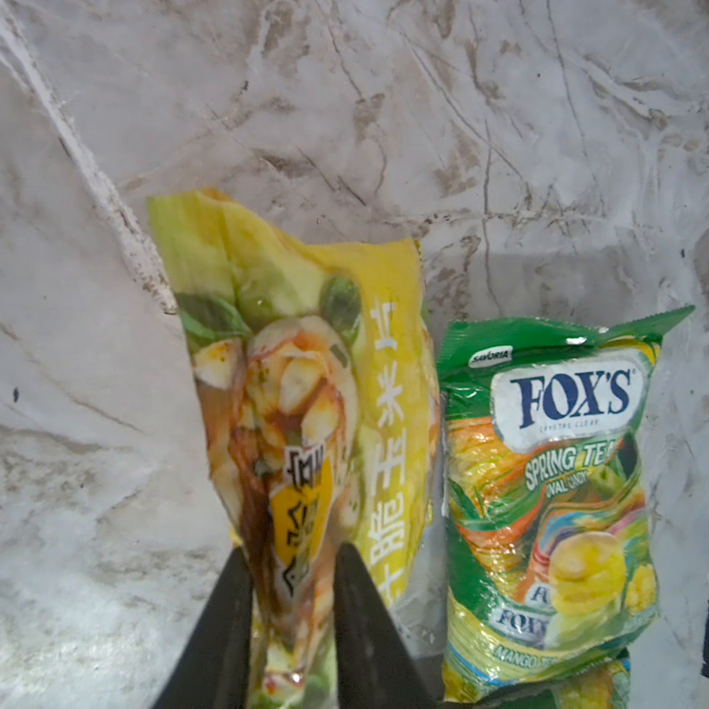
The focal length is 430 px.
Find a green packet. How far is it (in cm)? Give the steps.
Position in the image: (543, 384)
Endpoints: (564, 323), (571, 675)
Span in pixels = √((571 - 564)² + (675 - 323)²) = 352 px
Actual span ≈ 15.3 cm
Distance from the camera = focal length × actual span / span in pixels = 430 × 15.3 / 352 = 18.7 cm
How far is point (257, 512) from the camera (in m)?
0.085
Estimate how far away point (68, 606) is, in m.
0.157
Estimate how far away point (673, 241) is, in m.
0.248
